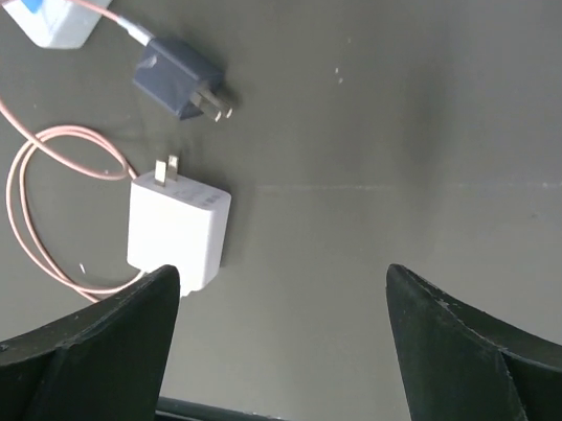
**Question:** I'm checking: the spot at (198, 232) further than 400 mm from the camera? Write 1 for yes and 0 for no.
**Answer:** 0

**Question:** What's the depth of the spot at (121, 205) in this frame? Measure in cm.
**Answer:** The depth is 28.4 cm.

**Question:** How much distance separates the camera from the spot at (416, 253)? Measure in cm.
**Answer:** Its depth is about 22.3 cm.

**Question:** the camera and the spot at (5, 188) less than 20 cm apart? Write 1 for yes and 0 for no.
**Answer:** 0

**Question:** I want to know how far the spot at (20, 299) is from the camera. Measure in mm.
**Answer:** Around 364 mm.

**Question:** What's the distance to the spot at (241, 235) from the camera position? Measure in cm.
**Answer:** Maybe 25.9 cm.

